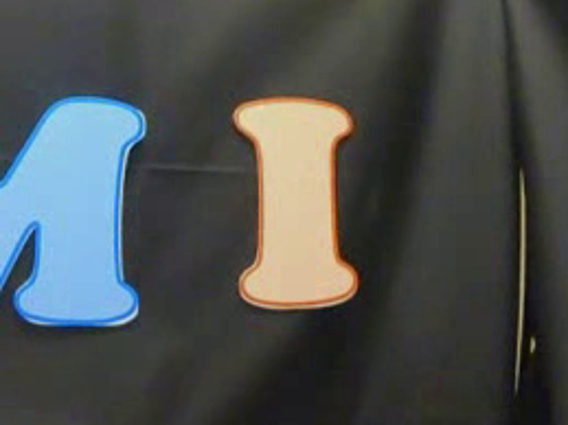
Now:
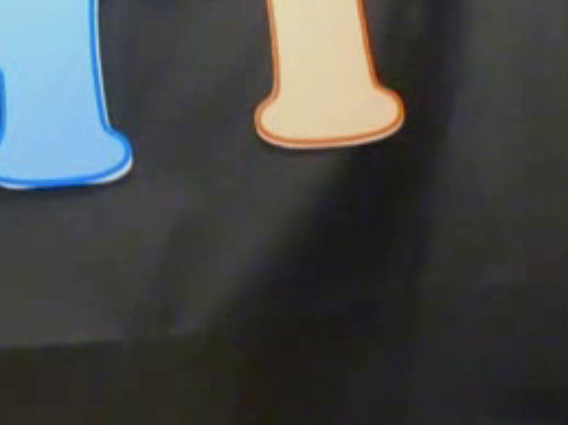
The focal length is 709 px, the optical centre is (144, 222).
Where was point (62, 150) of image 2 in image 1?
[83, 297]
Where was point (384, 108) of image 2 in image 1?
[343, 279]
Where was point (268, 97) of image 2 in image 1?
[252, 265]
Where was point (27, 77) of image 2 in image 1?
[60, 233]
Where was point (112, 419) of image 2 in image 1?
out of view
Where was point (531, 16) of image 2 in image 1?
[470, 202]
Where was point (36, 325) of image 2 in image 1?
out of view
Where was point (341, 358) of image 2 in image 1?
out of view
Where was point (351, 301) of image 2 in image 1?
out of view
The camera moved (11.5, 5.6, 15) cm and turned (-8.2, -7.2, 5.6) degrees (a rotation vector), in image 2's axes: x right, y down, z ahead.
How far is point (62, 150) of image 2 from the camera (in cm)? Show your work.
Match in image 1: (83, 297)
Lens distortion: too large to triangulate
Estimated depth ≈ 67.1 cm
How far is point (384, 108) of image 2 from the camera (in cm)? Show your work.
Match in image 1: (343, 279)
Lens distortion: too large to triangulate
Estimated depth ≈ 69.1 cm
